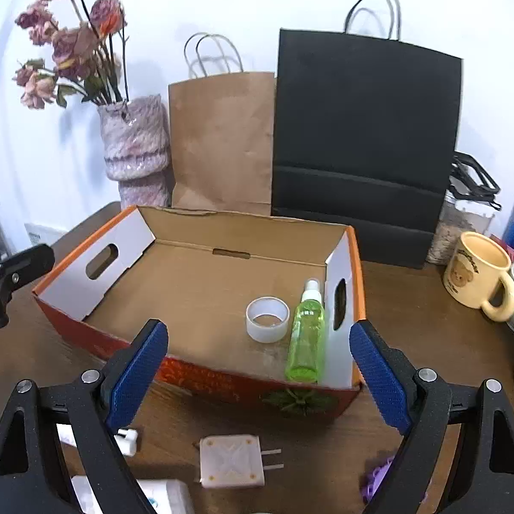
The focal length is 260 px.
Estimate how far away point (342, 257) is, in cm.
30.5
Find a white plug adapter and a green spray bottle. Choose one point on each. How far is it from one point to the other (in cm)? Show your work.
White plug adapter: pixel (230, 462), depth: about 13.2 cm
Green spray bottle: pixel (306, 335), depth: about 22.9 cm
Difference in the image plane: about 8.9 cm
Depth difference = 22.9 - 13.2 = 9.7 cm
Straight-line distance = sqrt(difference in the image plane^2 + depth difference^2) = sqrt(8.9^2 + 9.7^2) = 13.2 cm
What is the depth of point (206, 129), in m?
0.397
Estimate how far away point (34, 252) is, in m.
0.112
